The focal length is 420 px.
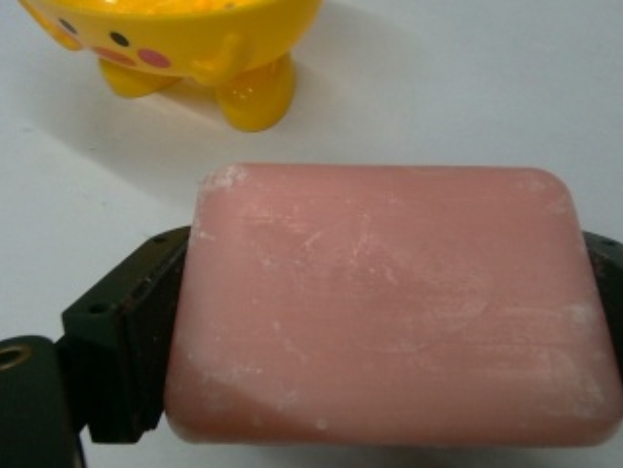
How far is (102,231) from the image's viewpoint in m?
0.16

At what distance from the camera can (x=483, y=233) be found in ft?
0.25

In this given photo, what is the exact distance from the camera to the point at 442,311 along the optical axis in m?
0.07

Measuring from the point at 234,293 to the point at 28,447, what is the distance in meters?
0.03

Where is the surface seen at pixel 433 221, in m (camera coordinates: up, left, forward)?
(0.002, -0.023, 0.078)

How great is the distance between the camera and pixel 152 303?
0.242 feet

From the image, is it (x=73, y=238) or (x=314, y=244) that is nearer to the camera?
(x=314, y=244)

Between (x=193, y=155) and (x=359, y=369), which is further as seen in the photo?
(x=193, y=155)

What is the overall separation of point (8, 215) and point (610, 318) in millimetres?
200

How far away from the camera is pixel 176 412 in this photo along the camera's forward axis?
0.07 meters

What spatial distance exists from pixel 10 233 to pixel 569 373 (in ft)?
0.62

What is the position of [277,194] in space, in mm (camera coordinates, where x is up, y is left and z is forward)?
(8, 6, 83)

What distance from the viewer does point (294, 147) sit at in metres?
0.17

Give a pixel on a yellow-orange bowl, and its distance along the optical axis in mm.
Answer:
(189,43), 129 mm

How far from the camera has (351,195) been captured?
82 millimetres

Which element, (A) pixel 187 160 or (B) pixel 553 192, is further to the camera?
(A) pixel 187 160

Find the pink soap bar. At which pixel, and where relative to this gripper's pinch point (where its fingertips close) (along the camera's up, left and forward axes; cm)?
(388, 301), offset (-0.5, 0.4, -4.0)

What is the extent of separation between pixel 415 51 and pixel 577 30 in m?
0.07

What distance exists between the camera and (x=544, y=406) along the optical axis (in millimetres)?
63
